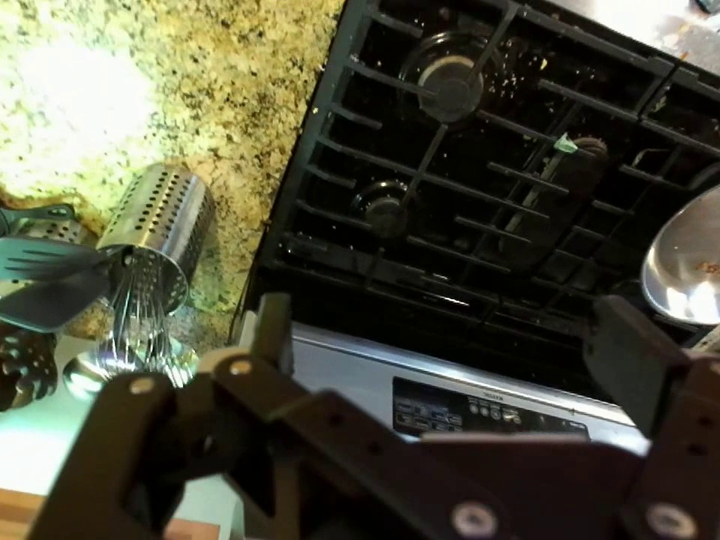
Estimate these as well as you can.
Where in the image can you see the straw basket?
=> I don't see the straw basket anywhere in the frame.
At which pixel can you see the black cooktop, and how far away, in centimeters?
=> column 478, row 172, 74.8 centimeters
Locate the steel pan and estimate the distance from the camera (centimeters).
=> column 719, row 254, 82.7 centimeters
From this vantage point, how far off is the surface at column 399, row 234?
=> 82.1 centimeters
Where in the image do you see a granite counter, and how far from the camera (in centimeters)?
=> column 232, row 74, 67.2 centimeters
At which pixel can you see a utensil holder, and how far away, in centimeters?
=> column 164, row 211, 67.3 centimeters
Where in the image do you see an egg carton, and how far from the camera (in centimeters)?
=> I can't spot any egg carton.
